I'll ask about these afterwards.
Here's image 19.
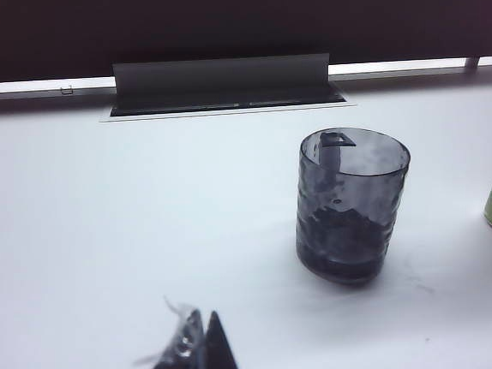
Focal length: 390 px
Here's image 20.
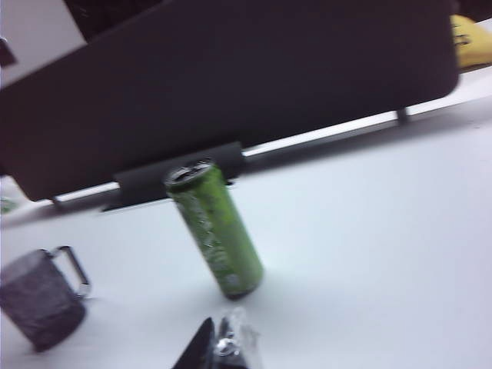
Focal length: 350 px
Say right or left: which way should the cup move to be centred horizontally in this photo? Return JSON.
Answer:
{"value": "right"}
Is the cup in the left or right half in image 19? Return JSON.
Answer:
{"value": "right"}
